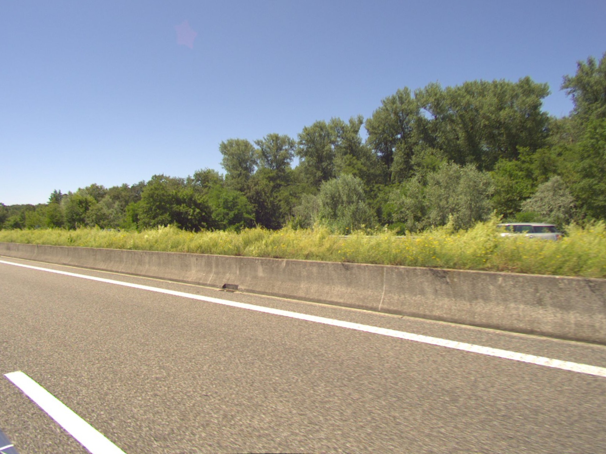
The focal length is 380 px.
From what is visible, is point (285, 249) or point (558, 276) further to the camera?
point (285, 249)

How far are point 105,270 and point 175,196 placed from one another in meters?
49.3

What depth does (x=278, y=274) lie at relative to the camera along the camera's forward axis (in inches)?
340

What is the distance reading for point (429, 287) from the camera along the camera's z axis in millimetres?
6590

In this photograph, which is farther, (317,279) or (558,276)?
(317,279)

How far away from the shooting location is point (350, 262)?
7.54 meters

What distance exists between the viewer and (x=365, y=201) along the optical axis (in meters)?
36.6

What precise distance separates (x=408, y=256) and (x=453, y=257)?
0.86 metres

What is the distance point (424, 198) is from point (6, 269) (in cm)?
4040

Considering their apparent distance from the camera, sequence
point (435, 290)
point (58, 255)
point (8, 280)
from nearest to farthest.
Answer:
point (435, 290), point (8, 280), point (58, 255)

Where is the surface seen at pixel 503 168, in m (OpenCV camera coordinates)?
(29.88, -8.59, 58.87)

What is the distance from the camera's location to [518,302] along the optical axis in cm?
582

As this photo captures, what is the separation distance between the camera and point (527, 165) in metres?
68.5

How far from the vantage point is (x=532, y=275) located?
576cm

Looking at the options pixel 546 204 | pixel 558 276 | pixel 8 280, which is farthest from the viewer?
pixel 546 204

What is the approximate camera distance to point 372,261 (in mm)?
7499

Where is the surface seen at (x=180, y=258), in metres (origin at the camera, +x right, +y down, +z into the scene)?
(-3.64, 0.92, 11.00)

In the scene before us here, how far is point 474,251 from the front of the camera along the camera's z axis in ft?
21.8

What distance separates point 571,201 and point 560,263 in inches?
1905

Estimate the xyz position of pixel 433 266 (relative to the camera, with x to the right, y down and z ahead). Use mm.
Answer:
(2242, 670, 6756)

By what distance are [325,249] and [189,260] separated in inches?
172

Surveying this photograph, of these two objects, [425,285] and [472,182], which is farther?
[472,182]

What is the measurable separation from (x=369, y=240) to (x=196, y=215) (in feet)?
180
